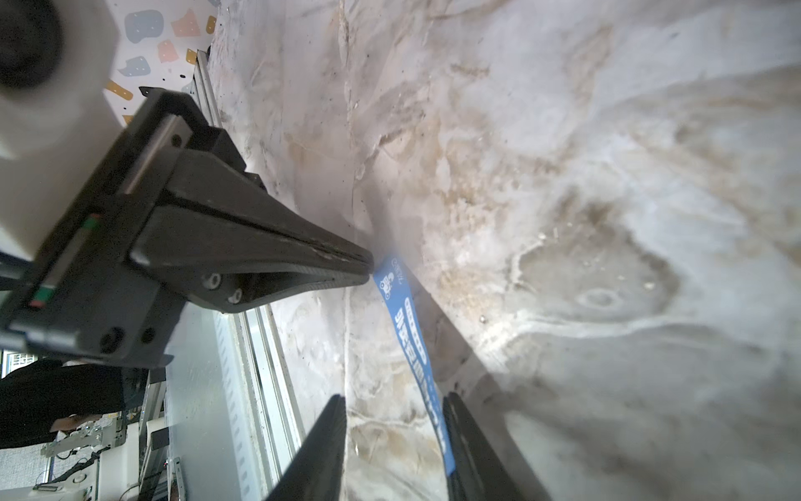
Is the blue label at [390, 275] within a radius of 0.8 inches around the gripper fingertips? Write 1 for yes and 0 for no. 0
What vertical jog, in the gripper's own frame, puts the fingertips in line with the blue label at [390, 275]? up: 0.8 inches
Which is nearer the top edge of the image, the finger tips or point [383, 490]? the finger tips
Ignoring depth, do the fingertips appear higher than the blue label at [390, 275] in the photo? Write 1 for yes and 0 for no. 0
